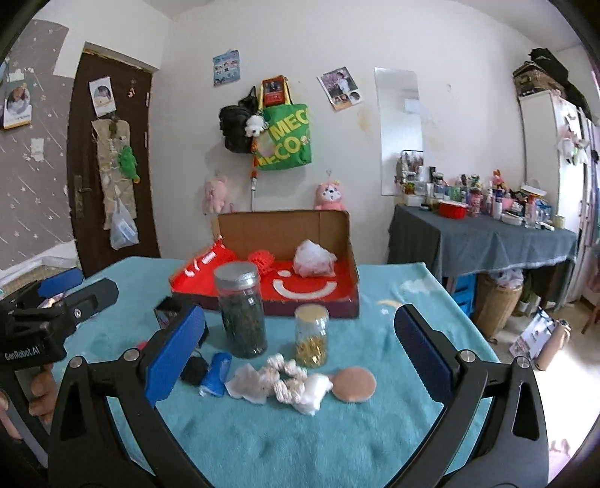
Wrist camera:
The white bag seen at (313, 259) is at a depth of 51.7 cm.
Depth comparison of the blue cloth seen at (216, 374) and the red yarn ball seen at (263, 261): the farther is the red yarn ball.
The 3D distance between the red yarn ball seen at (263, 261) and the short jar seen at (312, 334) comes to 29.7 cm.
Seen from the camera, the cotton wad seen at (313, 390) lies at a depth of 21.0 cm.
Looking through the camera, the round tan puff seen at (354, 384) is about 22.5 cm away.
Measured from the camera, the white cloth seen at (248, 385) is 22.9 cm away.
From where the picture was taken, the short jar seen at (312, 334) is about 25.7 cm away.
